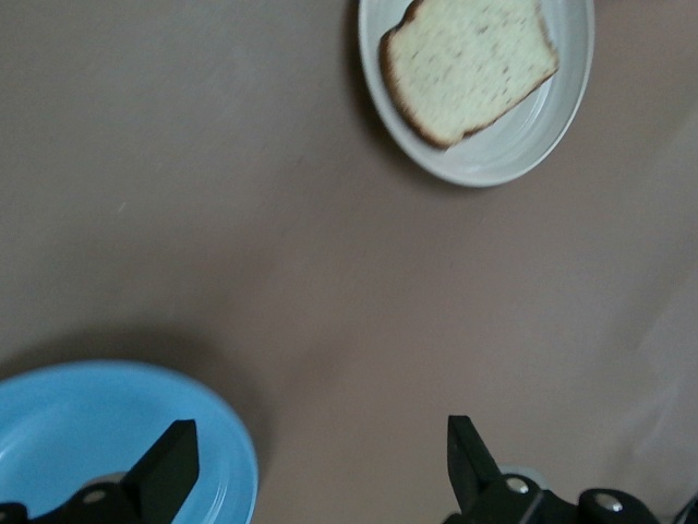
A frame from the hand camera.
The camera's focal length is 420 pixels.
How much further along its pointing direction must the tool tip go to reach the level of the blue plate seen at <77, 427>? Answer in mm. 89 millimeters
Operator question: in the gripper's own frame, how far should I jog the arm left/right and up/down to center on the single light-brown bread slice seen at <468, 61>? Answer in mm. 93 millimeters right, 196 millimeters up
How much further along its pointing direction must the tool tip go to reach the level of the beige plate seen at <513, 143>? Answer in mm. 185 millimeters
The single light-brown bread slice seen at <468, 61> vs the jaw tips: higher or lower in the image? higher
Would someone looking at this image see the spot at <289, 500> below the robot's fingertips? yes
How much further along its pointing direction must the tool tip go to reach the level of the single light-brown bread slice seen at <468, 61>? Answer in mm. 155 millimeters
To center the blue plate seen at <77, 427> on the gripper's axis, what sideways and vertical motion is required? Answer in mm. 158 millimeters left, 44 millimeters down
